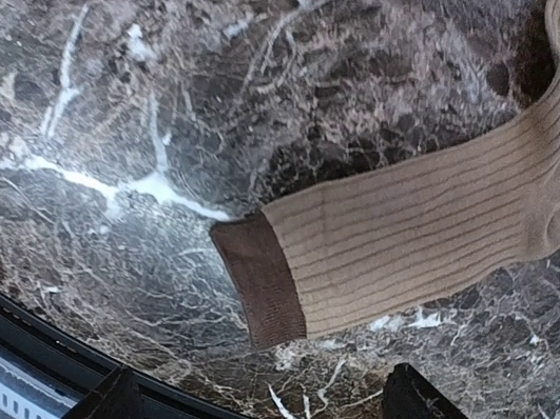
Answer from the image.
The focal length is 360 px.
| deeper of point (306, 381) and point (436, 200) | Point (306, 381) |
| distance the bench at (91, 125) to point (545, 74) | 24 cm |
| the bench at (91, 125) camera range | 16 cm |
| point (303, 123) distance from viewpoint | 16 cm |
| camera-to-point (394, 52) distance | 15 cm |
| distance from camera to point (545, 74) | 15 cm |
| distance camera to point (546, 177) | 16 cm |
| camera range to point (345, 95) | 15 cm |
